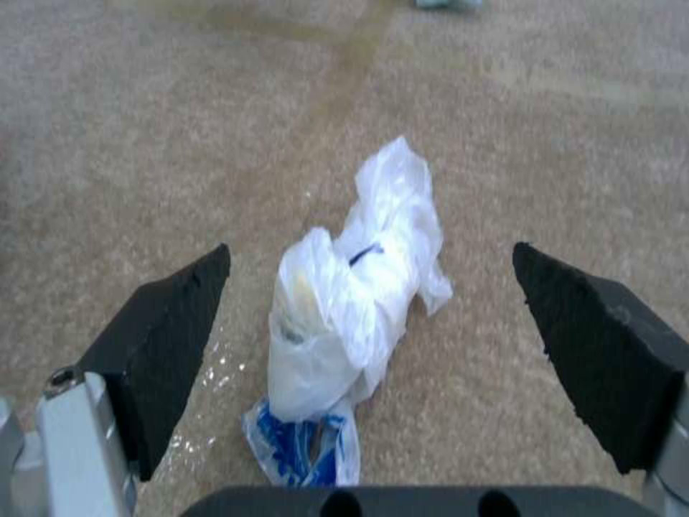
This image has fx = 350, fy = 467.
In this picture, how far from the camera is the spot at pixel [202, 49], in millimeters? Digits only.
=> 405
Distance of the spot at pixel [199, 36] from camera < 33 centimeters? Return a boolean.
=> False
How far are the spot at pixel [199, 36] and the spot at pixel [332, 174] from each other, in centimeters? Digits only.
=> 26.6
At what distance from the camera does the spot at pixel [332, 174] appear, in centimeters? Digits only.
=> 28.4
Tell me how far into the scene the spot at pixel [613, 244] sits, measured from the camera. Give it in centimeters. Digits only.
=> 25.2
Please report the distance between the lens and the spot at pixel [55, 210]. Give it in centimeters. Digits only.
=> 26.1
